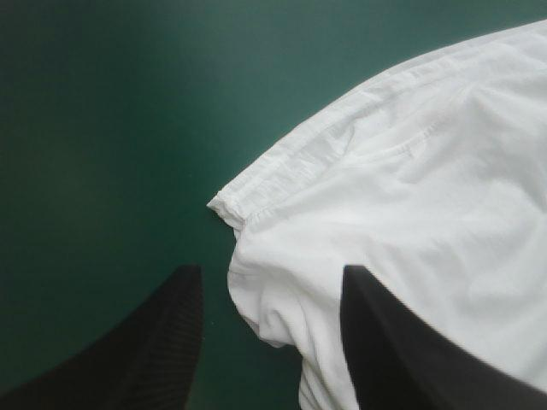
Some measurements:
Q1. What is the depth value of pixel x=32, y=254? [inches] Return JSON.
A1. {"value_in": 15.0}

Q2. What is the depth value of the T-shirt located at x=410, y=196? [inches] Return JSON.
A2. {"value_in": 13.7}

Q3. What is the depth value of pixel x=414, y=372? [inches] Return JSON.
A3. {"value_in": 2.7}

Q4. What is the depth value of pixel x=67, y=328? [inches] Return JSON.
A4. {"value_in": 14.2}

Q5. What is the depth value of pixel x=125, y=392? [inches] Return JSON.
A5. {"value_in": 2.4}

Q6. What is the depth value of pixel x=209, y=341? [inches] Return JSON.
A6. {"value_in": 13.6}

